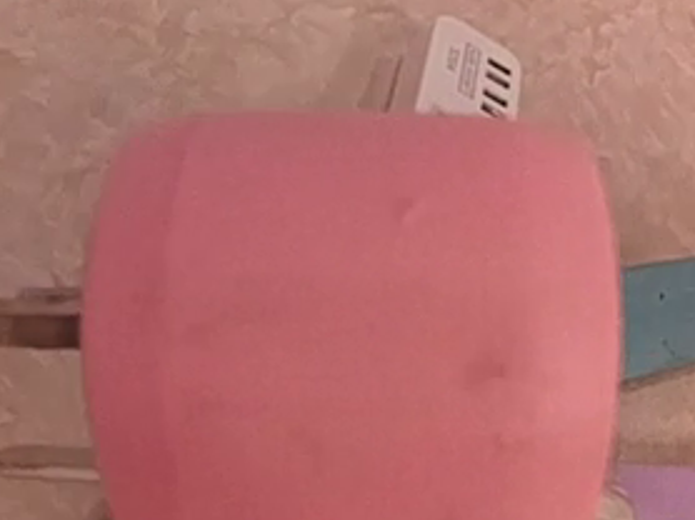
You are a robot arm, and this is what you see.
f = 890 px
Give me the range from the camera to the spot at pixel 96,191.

0.317 metres

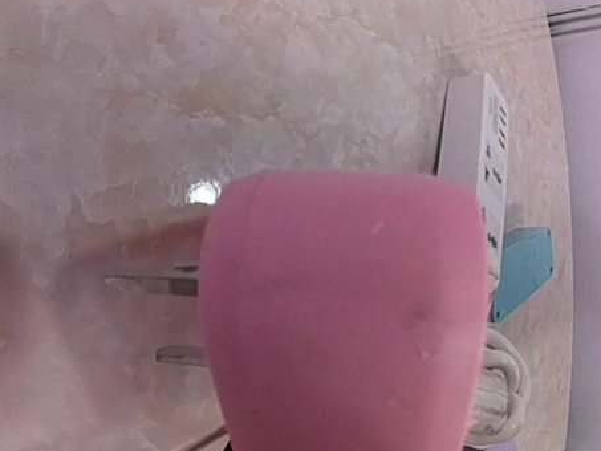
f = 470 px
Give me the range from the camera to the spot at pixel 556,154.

0.546 metres

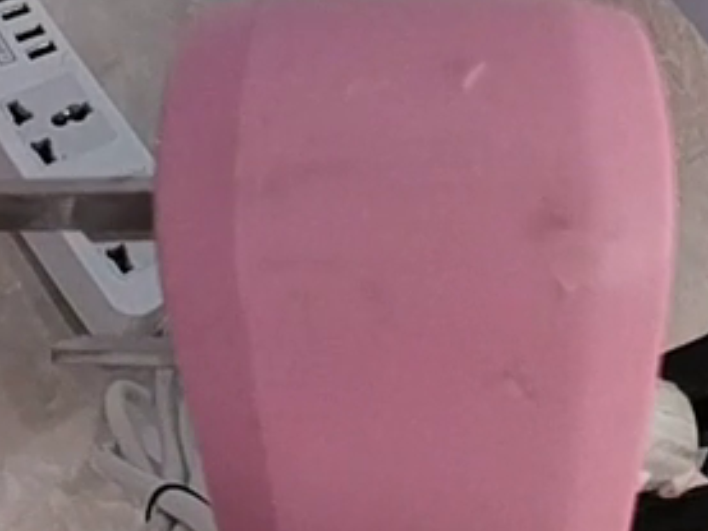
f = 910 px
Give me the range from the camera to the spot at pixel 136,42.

0.398 metres

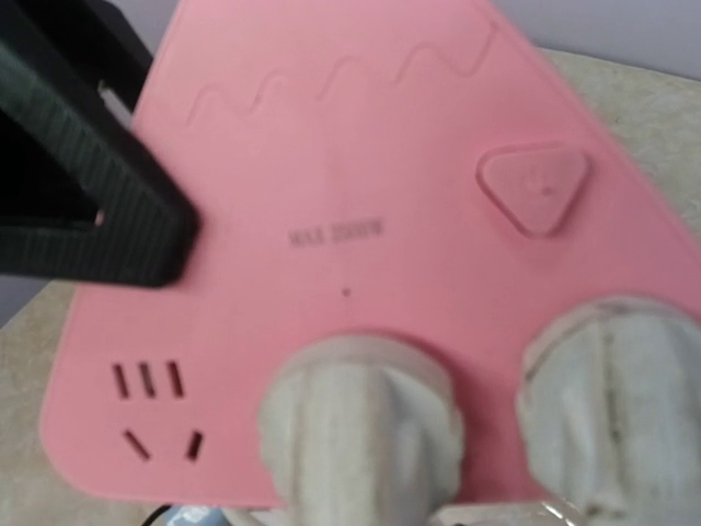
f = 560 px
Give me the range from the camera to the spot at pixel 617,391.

0.069 metres

